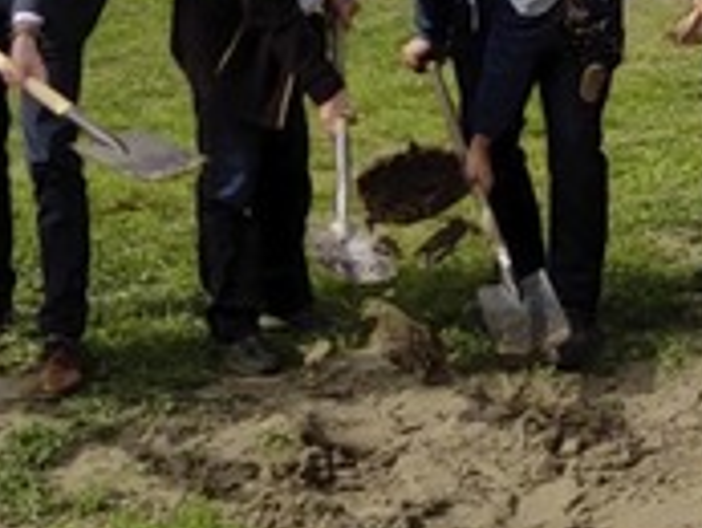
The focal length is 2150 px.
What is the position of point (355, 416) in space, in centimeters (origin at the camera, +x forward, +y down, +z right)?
(574, 40, 2)

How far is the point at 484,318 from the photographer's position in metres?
6.12

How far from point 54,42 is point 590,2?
56.0 inches

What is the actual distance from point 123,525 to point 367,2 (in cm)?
866

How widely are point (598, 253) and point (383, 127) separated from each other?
351cm

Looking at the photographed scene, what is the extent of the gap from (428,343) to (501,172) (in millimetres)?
605

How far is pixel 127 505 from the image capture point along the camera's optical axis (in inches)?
204

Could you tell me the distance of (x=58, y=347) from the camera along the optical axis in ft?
19.7

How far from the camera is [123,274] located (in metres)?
7.17

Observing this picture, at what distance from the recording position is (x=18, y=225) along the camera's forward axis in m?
7.69

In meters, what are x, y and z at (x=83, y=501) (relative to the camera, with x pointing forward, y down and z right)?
(5.21, 0.55, -0.61)

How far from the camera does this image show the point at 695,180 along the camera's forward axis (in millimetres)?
8188

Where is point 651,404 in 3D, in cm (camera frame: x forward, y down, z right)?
(574, 38, 80)

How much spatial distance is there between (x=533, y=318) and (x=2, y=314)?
5.26ft

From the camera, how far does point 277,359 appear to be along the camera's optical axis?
20.2 feet

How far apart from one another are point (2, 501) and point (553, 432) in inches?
52.4

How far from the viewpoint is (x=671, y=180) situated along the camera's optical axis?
26.9ft

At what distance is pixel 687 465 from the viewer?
527 centimetres
